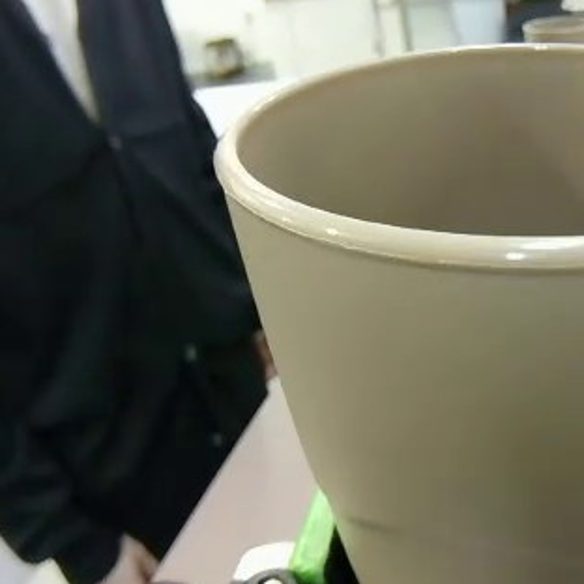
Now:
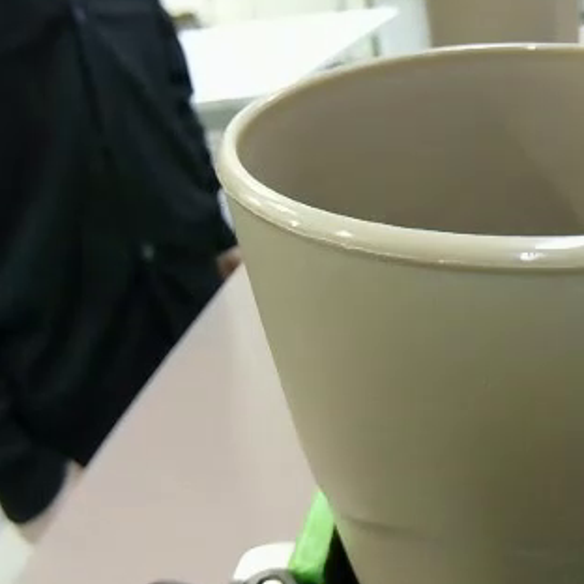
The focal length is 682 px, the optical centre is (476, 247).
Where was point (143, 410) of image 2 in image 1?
[192, 529]
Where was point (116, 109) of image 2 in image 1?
[156, 225]
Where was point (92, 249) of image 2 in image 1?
[140, 354]
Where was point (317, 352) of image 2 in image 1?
on the gripper
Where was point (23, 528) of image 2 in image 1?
out of view
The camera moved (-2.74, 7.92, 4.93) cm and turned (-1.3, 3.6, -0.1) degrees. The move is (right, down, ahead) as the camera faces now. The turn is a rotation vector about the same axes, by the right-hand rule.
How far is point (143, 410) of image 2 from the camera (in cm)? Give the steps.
Same point in image 1: (192, 529)
Lens distortion: too large to triangulate
Depth ~ 30.1 cm
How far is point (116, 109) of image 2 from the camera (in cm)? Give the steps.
Same point in image 1: (156, 225)
Lens distortion: too large to triangulate
Depth ~ 49.3 cm
